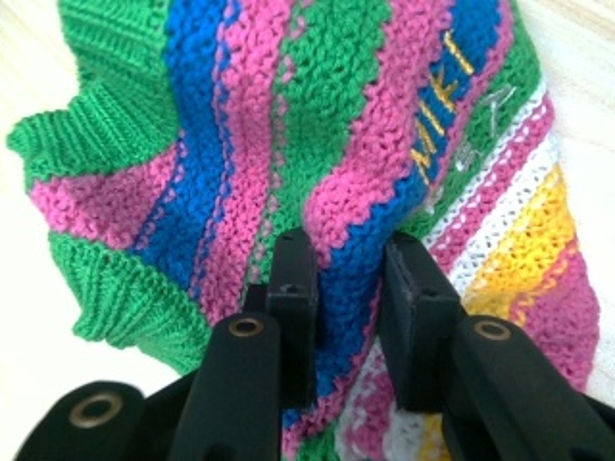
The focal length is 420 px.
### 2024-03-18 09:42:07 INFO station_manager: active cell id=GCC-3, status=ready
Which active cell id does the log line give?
GCC-3

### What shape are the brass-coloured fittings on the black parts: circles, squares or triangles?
Circles

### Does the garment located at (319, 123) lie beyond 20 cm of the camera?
no

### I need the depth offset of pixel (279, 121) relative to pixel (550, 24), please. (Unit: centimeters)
Just about -3.6 cm.

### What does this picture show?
A black two-fingered gripper is over a colourful striped knitted item lying on a pale surface.

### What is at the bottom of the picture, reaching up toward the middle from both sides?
It is a black gripper with two fingers.

